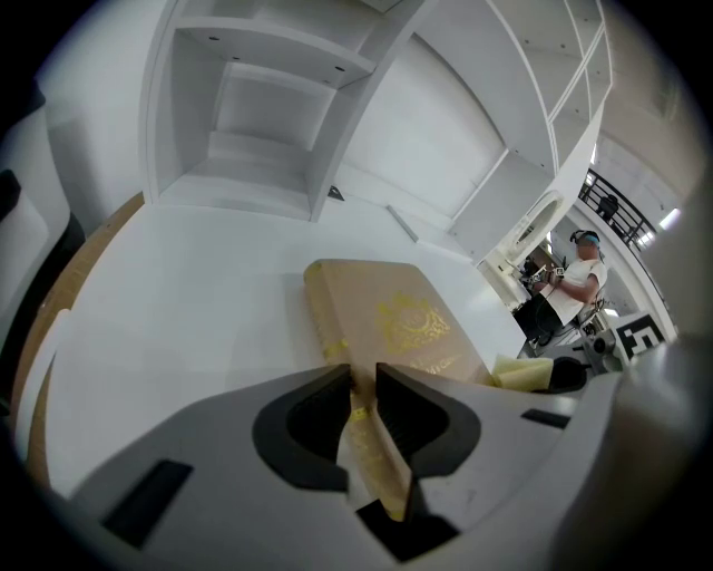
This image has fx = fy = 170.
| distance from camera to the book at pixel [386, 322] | 14.6 cm |
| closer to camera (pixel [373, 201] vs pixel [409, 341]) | pixel [409, 341] |
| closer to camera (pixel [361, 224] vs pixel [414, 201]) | pixel [361, 224] |
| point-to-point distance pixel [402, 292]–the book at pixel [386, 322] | 5.3 cm |
